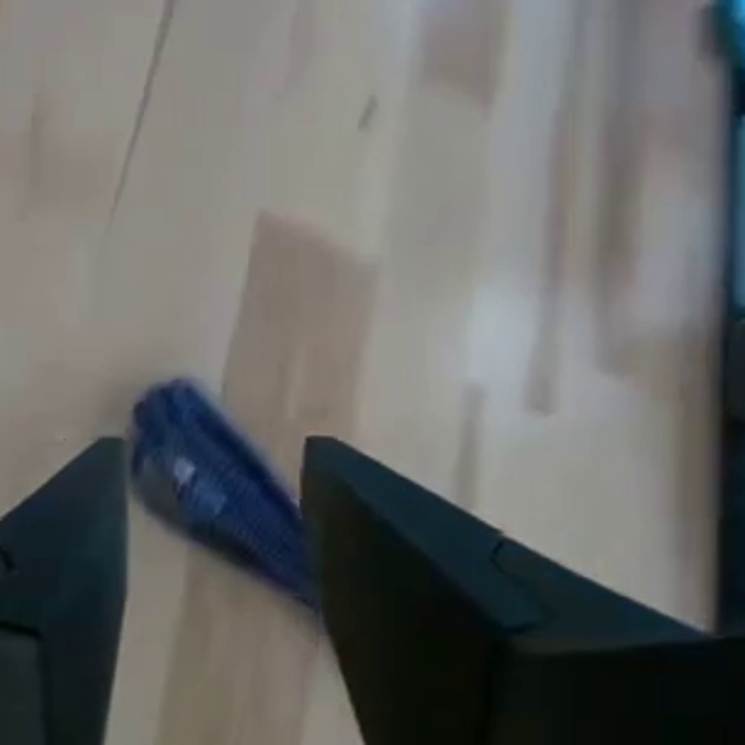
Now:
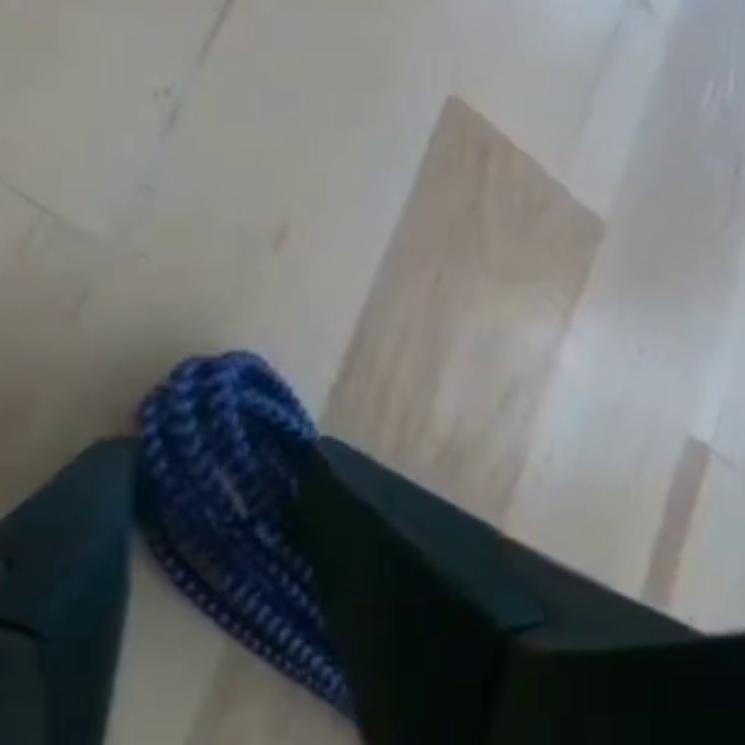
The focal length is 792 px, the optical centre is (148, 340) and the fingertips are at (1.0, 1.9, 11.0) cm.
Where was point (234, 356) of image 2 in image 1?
[179, 380]
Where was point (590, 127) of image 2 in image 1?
[355, 211]
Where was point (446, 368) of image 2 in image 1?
[293, 365]
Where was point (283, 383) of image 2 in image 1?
[194, 390]
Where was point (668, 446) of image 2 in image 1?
[452, 391]
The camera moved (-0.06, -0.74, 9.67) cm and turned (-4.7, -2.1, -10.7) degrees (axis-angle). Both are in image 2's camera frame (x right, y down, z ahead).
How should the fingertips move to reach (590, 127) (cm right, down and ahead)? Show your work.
Match in image 1: (355, 211)
Lens distortion: small
With the camera's turn undone = (355, 211) rotated by (4.7, 2.1, 10.7) degrees = (417, 187)
Shift in x = 417 - 590 = -173 px
Pixels from centre = 417 - 148 = 269 px
Depth = (focal length * move right - pixels from centre * move ahead) / shift = (792 * (-0.06) - 269 * 9.67) / (-173) = (-47.52 - 2601.23) / (-173) = -2648.75 / (-173) = 15.3 cm
Right of the camera = (x - centre x) * depth / focal length = (590 - 148) * 15.3 / 792 = 8.5 cm
Down from the camera = (y - centre y) * depth / focal length = (127 - 340) * 15.3 / 792 = -4.1 cm
From the fingertips = (right, down, depth) - fingertips = (8.5, -4.1, 15.3) - (1.0, 1.9, 11.0) = (7.5, -6.0, 4.3) cm
Between the fingers? no
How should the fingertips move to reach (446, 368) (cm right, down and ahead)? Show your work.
Match in image 1: (293, 365)
Lens distortion: small
With the camera's turn undone = (293, 365) rotated by (4.7, 2.1, 10.7) degrees = (322, 330)
Shift in x = 322 - 446 = -124 px
Pixels from centre = 322 - 148 = 174 px
Depth = (focal length * move right - pixels from centre * move ahead) / shift = (792 * (-0.06) - 174 * 9.67) / (-124) = (-47.52 - 1682.58) / (-124) = -1730.1 / (-124) = 14.0 cm
Right of the camera = (x - centre x) * depth / focal length = (446 - 148) * 14.0 / 792 = 5.3 cm
Down from the camera = (y - centre y) * depth / focal length = (368 - 340) * 14.0 / 792 = 0.5 cm
From the fingertips = (right, down, depth) - fingertips = (5.3, 0.5, 14.0) - (1.0, 1.9, 11.0) = (4.3, -1.4, 3.0) cm
Between the fingers? no
